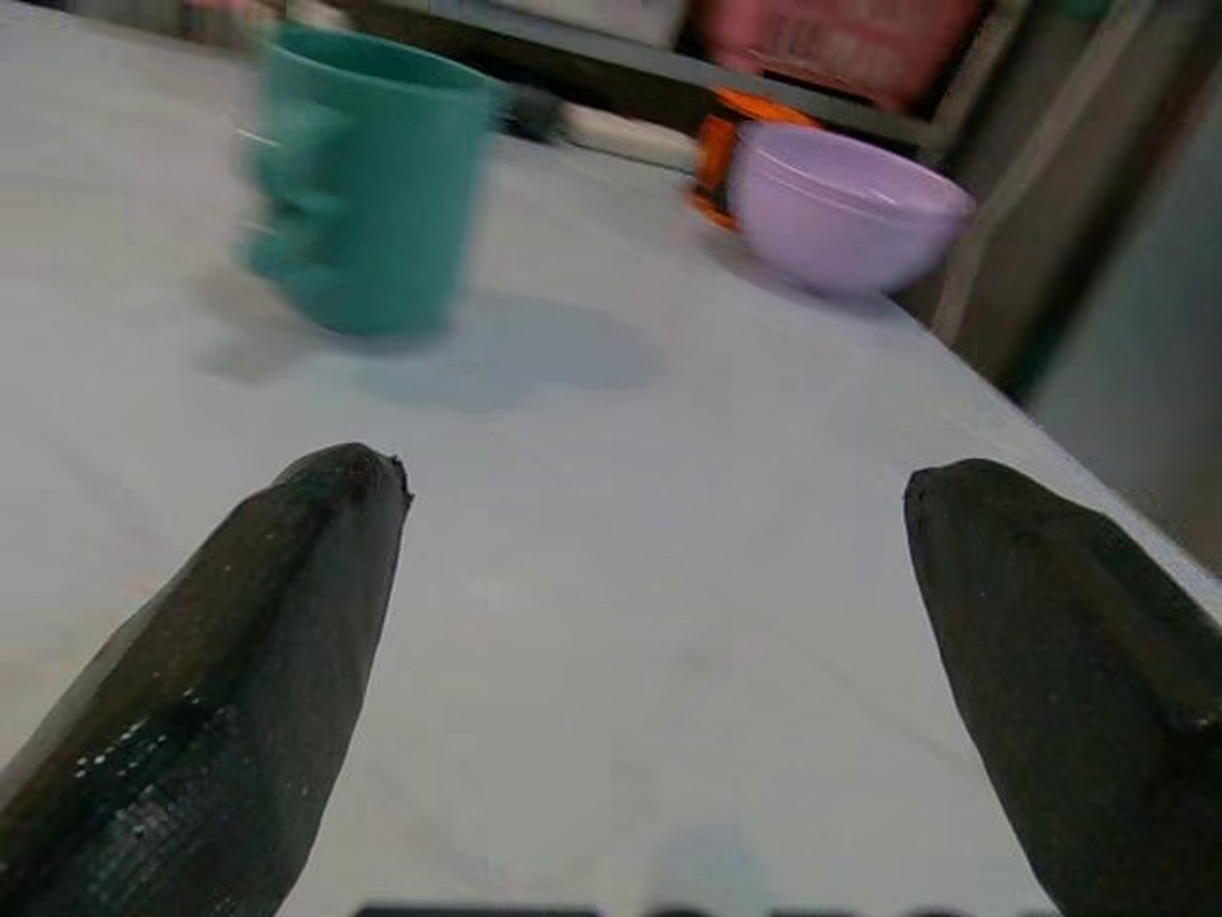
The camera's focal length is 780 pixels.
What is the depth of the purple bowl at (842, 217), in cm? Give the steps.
True span ~ 14.1 cm
Endpoints: (731, 182), (944, 250)
Apparent span = sqrt((944 - 731)**2 + (250 - 182)**2) = 224 px
Depth = focal length * true span / apparent span = 780 * 14.1 / 224 = 49.1 cm
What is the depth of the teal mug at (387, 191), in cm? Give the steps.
True span ~ 7.4 cm
Endpoints: (249, 159), (471, 211)
Apparent span = sqrt((471 - 249)**2 + (211 - 159)**2) = 228 px
Depth = focal length * true span / apparent span = 780 * 7.4 / 228 = 25.3 cm
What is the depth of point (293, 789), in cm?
6.8
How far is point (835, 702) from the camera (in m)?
0.199
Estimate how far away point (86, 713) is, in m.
0.055
